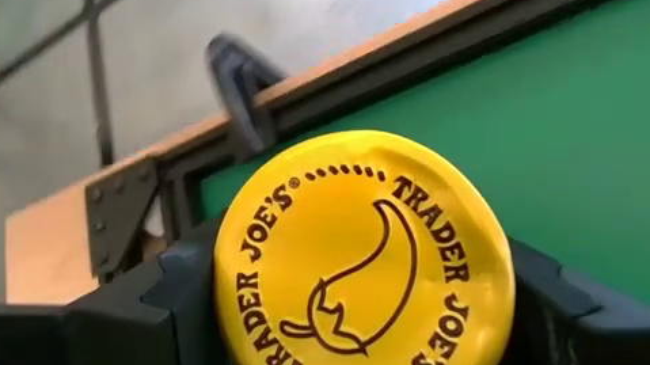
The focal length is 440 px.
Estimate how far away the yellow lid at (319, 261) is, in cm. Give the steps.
Actual size: about 4.8 cm
Edge pixels: (216, 261), (510, 261)
Size in the image = 510 - 216 = 294 px
Distance = focal length * actual size / size in the image = 440 * 4.8 / 294 = 7.2 cm
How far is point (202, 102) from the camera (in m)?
1.32
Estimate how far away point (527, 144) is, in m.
0.19
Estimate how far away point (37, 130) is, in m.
1.69
